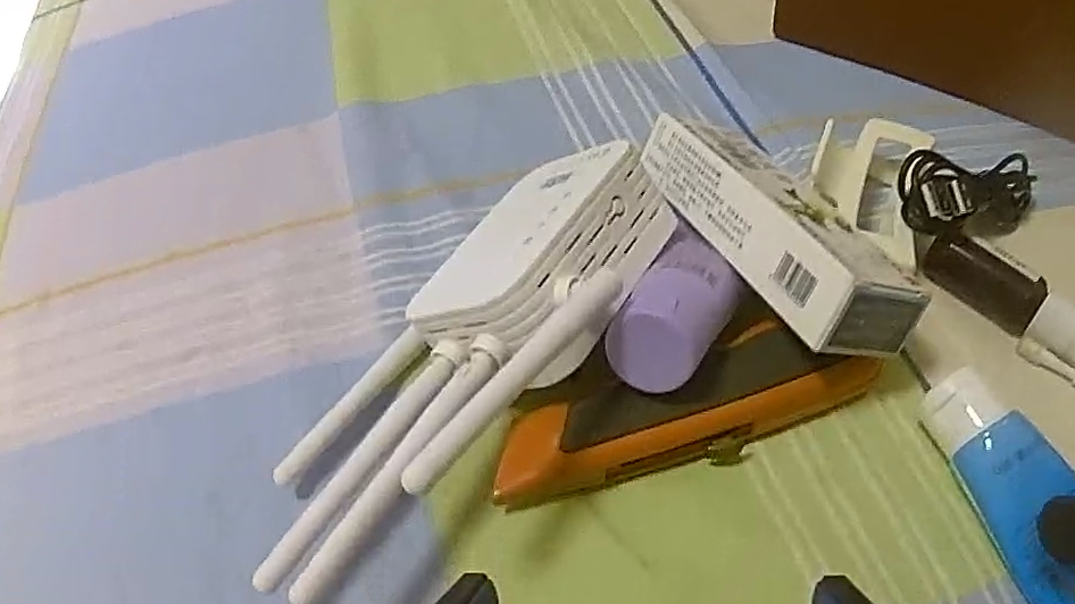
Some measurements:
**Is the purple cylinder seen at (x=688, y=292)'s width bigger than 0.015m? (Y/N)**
Y

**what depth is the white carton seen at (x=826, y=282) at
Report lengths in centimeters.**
24.4cm

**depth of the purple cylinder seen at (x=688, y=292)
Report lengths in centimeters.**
25.4cm

